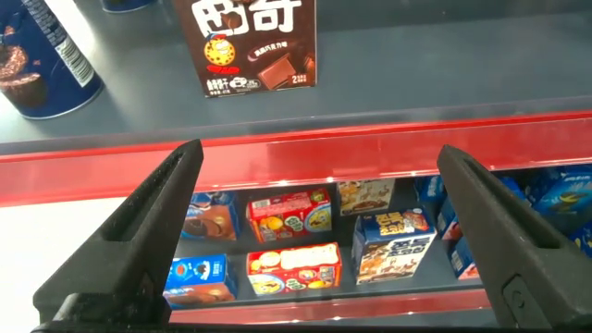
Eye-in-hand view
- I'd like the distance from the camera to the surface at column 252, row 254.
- 51.5 cm
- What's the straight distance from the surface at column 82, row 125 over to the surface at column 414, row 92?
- 26.5 cm
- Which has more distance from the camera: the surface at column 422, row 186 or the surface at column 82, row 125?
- the surface at column 422, row 186
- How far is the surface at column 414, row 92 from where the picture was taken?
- 24.7 cm
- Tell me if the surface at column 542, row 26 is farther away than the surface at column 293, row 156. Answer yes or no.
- yes
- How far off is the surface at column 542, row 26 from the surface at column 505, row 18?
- 3.4 cm
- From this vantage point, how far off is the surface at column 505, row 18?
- 31.8 cm
